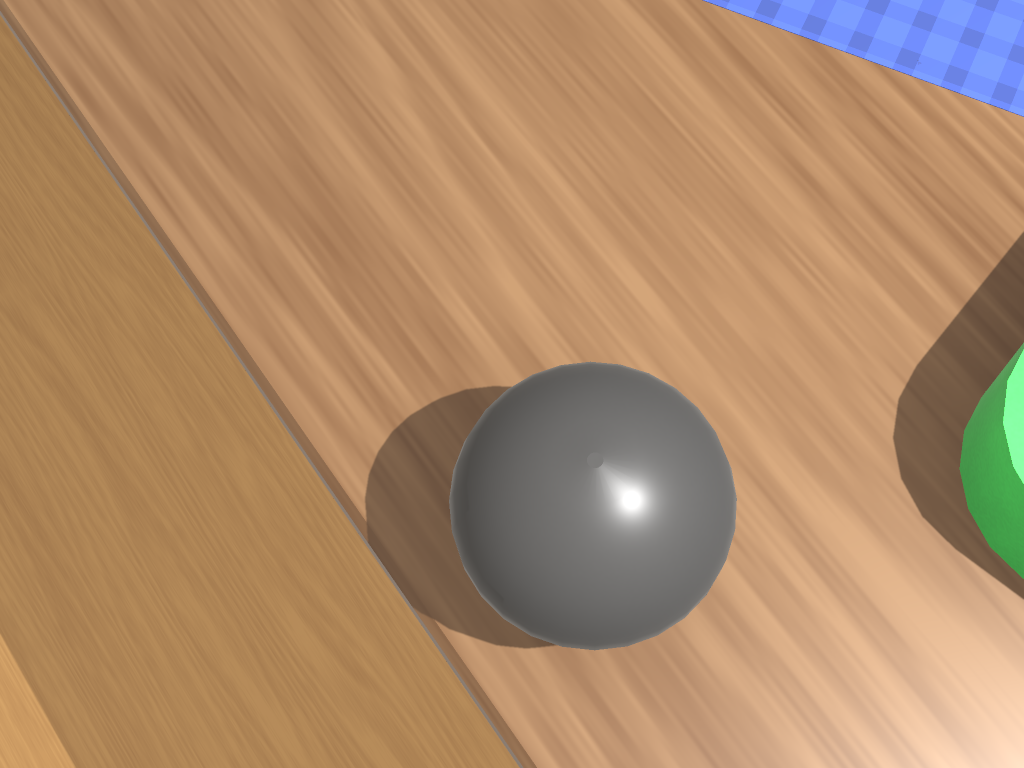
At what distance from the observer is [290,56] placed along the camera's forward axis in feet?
0.963

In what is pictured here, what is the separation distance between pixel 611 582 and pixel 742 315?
3.30 inches

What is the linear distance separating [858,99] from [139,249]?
83.8 centimetres

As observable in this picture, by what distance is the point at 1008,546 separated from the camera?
239 millimetres

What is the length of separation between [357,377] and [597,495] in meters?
0.080

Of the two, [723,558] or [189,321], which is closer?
[723,558]

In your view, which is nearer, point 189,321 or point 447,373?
point 447,373

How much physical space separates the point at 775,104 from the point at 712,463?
107 mm

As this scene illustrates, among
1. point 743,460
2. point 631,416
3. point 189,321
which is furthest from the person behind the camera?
point 189,321

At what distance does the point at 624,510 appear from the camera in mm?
201

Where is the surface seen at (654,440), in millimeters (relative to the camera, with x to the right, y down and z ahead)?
(23, 9, 206)

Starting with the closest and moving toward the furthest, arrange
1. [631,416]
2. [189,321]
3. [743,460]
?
[631,416] < [743,460] < [189,321]

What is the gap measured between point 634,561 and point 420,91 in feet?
0.439

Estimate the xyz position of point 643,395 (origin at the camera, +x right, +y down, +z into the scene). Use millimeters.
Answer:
(22, 2, 212)

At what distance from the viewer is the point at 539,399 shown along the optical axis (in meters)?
0.212

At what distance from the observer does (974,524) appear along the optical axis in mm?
248

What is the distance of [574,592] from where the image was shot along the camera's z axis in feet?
0.671

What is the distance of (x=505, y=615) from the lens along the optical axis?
8.57 inches

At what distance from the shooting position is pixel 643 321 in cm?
26.6

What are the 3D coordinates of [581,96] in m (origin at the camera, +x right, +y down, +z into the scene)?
(0.016, -0.064, 0.287)

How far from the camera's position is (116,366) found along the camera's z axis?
994 millimetres

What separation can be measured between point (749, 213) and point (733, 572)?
0.258 feet

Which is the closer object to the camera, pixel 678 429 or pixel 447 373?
pixel 678 429
